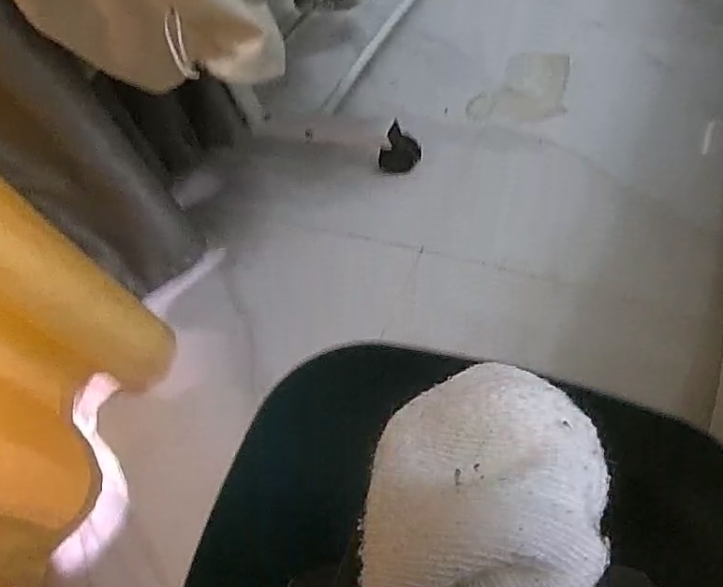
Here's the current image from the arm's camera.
Prompt: How far is the open dark teal trash bin at (243, 491) from where the picture was taken in centimeters? Digits only.
Response: 23.0

Prompt: The tiled floor at (516, 191) and the white sock at (483, 547): which of them is farther from the lens?
Response: tiled floor

Prompt: What's the camera depth reading for pixel (334, 188) in centimeters? Digits only.
Response: 70.3

Prompt: Kindly provide the distance between the open dark teal trash bin at (243, 491) and the white sock at (483, 547). Give it in centimeters. Digits only.
Response: 17.5

Prompt: Tell me how far into the scene pixel (712, 517) sits, measured from the camera. Give it in centimeters. Digits only.
Response: 16.7

Prompt: So which is further, pixel (333, 456) or pixel (199, 242)?
Response: pixel (199, 242)

Prompt: Could you tell me how far apart the tiled floor at (516, 191) and pixel (265, 271) really are in centimeters? Digits only.
Response: 30.1

Prompt: Distance of pixel (265, 271) from the lens in centimeters? Digits only.
Response: 67.6

